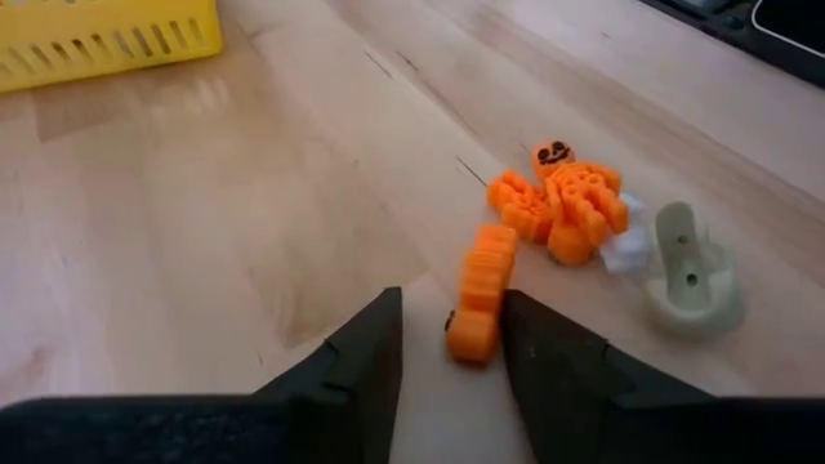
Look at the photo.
If the white trinket at [624, 248] must leave the photo by the nearest side, which way does it travel, right or left? Answer in JSON. Answer: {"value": "right"}
From the camera's view, which side of the orange pumpkin-headed skeleton at [566, 200] faces away from the tan skull at [691, 270], left or right, so a sideways reach there won't hit the tan skull at [691, 270]? Answer in JSON. Answer: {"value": "left"}
A scanner reads this picture one horizontal line at a time, beginning with the top line. Which of the tan skull at [691, 270] or the orange pumpkin-headed skeleton at [566, 200] does it reach first? Answer in JSON. Answer: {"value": "the orange pumpkin-headed skeleton"}
If a detector's box for the orange pumpkin-headed skeleton at [566, 200] landed squarely on the tan skull at [691, 270], is the box displaced to the right or left of where it belongs? Answer in JSON. Answer: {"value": "right"}
